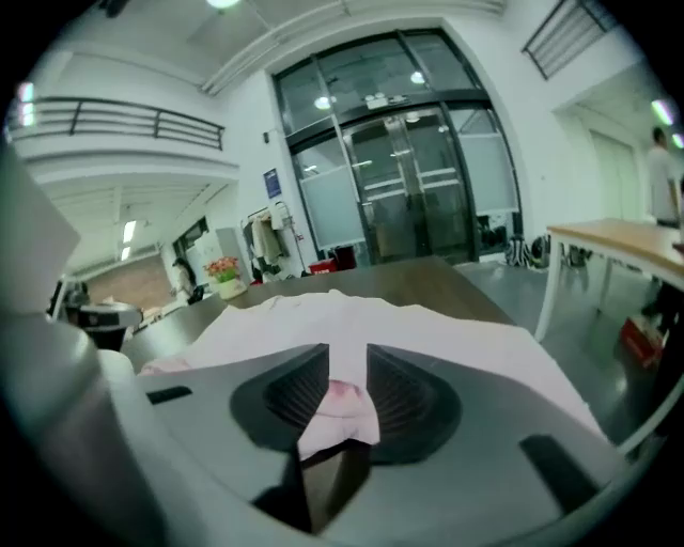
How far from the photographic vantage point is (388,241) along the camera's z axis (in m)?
2.458

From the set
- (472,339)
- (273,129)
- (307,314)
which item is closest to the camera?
(472,339)

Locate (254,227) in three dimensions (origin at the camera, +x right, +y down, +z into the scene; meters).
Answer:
(-1.307, -0.597, 2.137)

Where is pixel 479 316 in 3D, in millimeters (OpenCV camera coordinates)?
(204, 74, 197)

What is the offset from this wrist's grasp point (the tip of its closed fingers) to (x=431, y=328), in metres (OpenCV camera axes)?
(0.126, 0.031, 0.093)

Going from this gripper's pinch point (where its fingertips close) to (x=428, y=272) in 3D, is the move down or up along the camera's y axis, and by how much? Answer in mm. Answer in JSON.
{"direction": "up", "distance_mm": 39}

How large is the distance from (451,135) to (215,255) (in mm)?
4498

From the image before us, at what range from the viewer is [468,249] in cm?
213.6

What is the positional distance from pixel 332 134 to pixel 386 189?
1278 millimetres

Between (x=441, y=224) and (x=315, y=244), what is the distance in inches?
82.06

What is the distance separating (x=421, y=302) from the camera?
0.288 m

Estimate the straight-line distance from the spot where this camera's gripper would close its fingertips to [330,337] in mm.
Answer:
142

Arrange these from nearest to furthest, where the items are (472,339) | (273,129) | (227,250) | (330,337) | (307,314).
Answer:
(472,339) < (330,337) < (307,314) < (273,129) < (227,250)

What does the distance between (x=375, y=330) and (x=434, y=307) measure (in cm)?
12.1

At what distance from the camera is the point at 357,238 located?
8.584ft

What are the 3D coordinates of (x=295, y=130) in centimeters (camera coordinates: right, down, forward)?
(-88.1, -245.9, 231.1)

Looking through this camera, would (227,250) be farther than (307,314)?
Yes

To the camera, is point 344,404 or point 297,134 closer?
point 344,404

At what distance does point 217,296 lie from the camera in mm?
738

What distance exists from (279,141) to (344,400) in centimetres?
313.9

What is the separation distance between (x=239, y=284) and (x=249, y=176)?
106.65 inches

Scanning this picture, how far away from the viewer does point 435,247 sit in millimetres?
2278

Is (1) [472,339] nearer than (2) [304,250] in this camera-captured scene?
Yes

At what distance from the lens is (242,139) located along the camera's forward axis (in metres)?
2.199

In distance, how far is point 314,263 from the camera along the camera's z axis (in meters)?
2.344

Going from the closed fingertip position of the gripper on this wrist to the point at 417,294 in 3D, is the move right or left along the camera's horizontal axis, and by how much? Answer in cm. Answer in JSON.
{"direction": "right", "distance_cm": 16.1}

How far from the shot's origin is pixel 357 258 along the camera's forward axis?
275.3 centimetres
